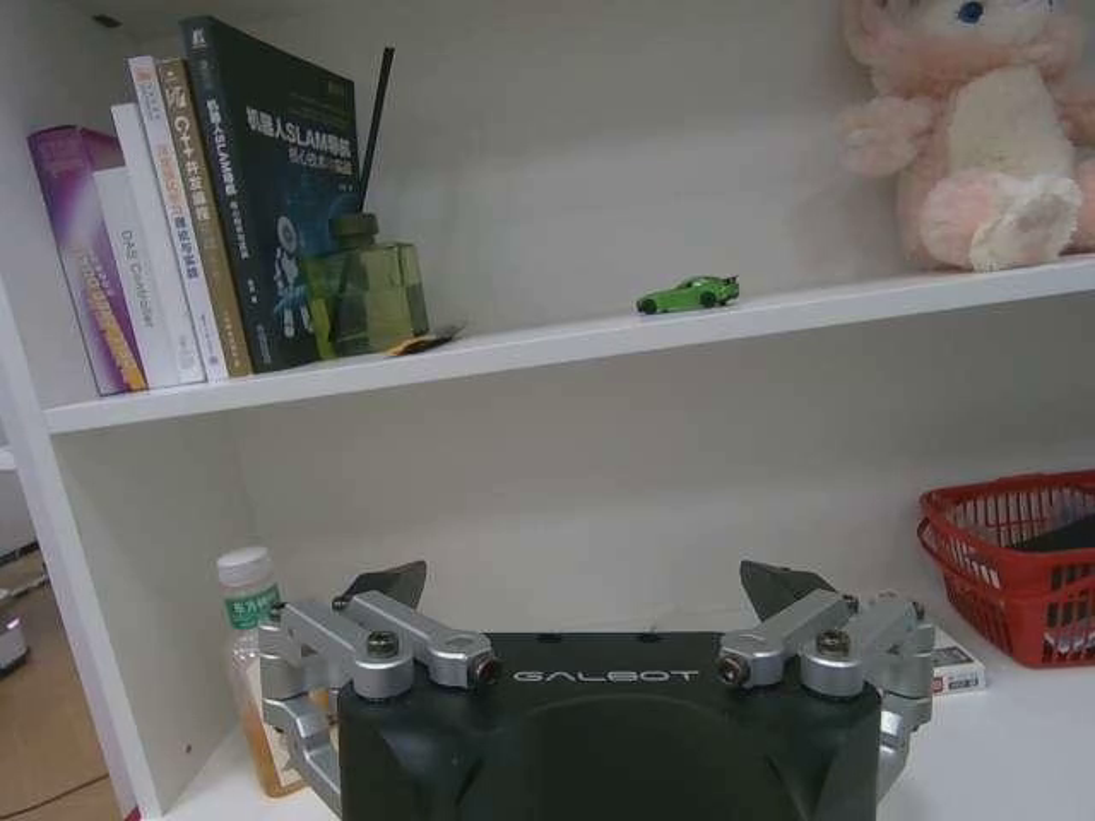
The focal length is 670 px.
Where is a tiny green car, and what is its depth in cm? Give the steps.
Pixel: (702, 291)
Opposite edges: (638, 301), (738, 287)
Apparent span = √((738 − 638)² + (301 − 287)²) = 101 px
True span ≈ 7.9 cm
Distance from the camera = focal length × true span / apparent span = 670 × 7.9 / 101 = 52.4 cm
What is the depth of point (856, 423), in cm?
70.2
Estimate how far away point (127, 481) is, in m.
0.565
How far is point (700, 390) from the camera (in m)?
0.702
